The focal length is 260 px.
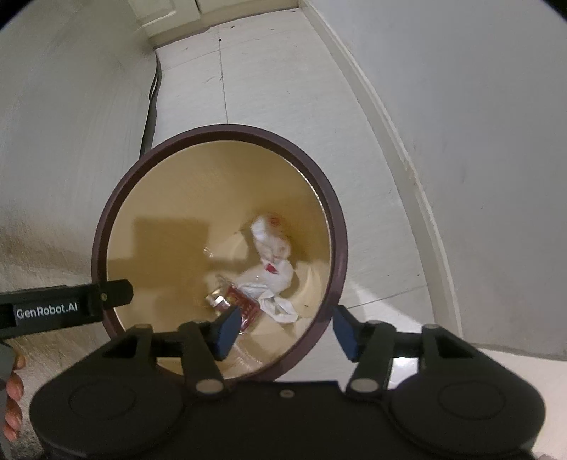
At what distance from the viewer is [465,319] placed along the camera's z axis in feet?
1.073

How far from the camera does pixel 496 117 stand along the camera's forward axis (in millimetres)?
185

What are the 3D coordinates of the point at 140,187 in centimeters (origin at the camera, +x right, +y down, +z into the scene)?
(-15.8, -6.2, 24.3)

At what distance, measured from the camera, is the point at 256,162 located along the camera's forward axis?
0.261 m

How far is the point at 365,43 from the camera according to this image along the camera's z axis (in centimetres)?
39.8

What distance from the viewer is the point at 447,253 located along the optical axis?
1.177ft

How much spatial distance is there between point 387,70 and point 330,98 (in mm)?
191

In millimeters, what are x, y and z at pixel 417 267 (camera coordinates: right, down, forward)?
(230, 40, 438)

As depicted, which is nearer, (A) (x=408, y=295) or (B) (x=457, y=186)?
(B) (x=457, y=186)

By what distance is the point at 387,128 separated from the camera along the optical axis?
440 millimetres

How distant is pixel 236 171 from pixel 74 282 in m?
0.305

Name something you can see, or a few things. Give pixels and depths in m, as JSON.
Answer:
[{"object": "white baseboard", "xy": [386, 131], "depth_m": 0.451}]

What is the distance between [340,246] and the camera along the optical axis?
7.62 inches

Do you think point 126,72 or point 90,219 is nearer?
point 90,219

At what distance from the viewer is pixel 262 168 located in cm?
27.1

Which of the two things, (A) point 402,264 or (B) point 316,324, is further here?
(A) point 402,264

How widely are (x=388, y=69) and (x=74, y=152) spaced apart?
0.560 m

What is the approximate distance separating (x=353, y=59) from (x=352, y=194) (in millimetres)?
329
